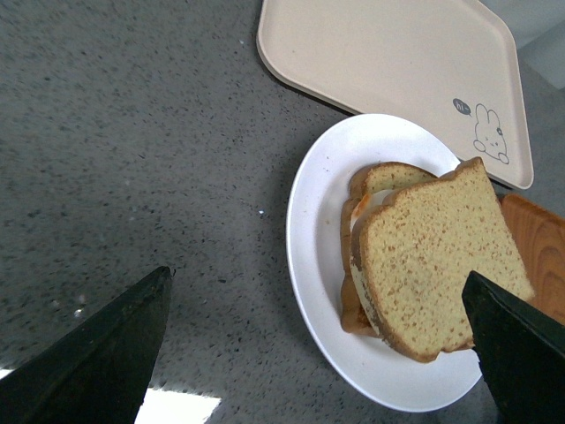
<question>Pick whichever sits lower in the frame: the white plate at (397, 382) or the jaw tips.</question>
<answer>the white plate at (397, 382)</answer>
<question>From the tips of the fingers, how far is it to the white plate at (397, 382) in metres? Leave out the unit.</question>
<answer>0.175</answer>
